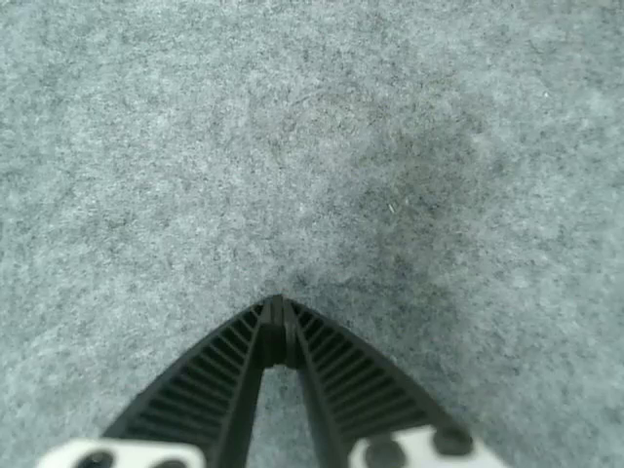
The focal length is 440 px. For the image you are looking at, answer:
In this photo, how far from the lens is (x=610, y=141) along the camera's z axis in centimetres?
17.3

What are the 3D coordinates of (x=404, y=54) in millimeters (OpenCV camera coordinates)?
(38, -74, 181)

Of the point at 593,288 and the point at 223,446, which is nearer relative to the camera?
the point at 223,446

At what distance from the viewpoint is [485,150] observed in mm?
170

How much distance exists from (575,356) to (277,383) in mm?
101

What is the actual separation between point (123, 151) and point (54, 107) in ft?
0.110

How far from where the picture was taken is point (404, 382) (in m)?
0.090

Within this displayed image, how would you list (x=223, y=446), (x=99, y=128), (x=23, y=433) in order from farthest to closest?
(x=99, y=128)
(x=23, y=433)
(x=223, y=446)

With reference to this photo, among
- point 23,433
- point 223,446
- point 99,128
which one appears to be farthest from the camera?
point 99,128

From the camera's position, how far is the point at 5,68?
6.84 inches

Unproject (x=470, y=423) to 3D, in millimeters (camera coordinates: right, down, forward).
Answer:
(51, 61, 142)

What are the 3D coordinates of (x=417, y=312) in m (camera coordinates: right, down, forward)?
(0.037, 0.027, 0.152)

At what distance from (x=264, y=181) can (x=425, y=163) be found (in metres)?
0.061

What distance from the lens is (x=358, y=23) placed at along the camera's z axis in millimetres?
185

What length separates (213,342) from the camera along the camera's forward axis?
109 millimetres

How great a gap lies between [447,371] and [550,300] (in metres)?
0.045

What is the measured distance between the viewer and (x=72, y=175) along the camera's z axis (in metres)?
0.162

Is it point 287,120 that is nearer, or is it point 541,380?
point 541,380

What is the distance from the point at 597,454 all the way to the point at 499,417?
3.3 centimetres

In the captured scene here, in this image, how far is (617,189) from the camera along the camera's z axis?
167mm

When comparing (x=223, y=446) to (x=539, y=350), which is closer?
(x=223, y=446)

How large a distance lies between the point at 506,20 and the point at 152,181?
0.160 meters

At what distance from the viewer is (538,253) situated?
0.521 feet
